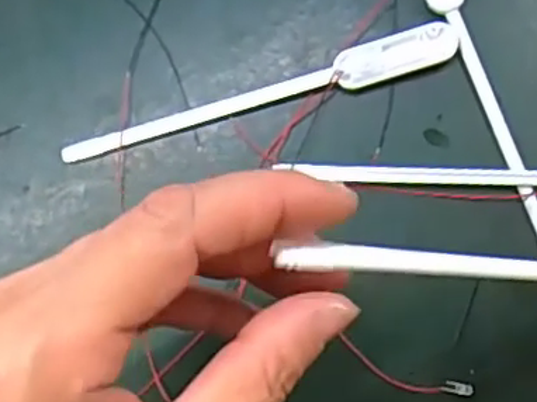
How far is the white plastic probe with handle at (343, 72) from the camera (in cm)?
29.4
